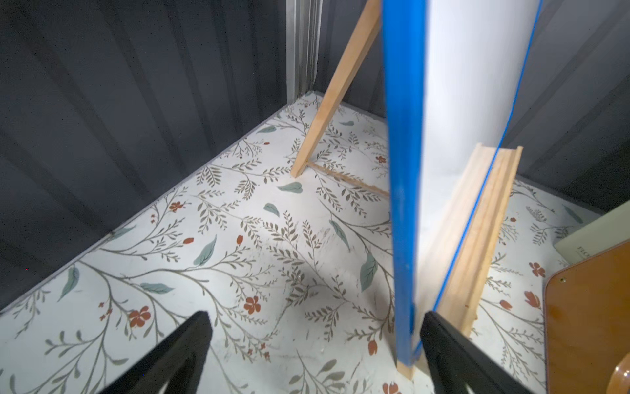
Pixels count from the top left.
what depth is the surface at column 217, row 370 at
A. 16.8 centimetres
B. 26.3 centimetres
A
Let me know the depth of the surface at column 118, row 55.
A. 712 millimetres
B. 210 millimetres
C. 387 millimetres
B
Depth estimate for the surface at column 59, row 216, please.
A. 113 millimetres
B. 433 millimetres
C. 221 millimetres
C
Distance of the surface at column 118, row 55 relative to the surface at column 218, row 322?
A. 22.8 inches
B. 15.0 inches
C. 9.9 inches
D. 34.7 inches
C
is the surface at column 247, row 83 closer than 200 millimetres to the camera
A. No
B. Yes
A
